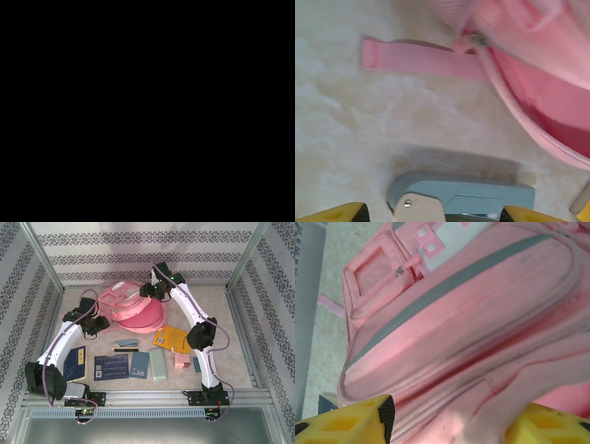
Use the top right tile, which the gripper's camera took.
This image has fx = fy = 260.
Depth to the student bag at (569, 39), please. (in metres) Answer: Maybe 0.163 metres.
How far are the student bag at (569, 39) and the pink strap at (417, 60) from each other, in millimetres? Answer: Around 131 millimetres.
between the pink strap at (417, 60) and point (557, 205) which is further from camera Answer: Point (557, 205) is farther.
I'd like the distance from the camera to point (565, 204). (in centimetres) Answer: Estimated at 32.6 centimetres.
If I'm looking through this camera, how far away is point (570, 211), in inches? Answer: That's 12.9 inches.
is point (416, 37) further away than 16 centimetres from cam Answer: Yep
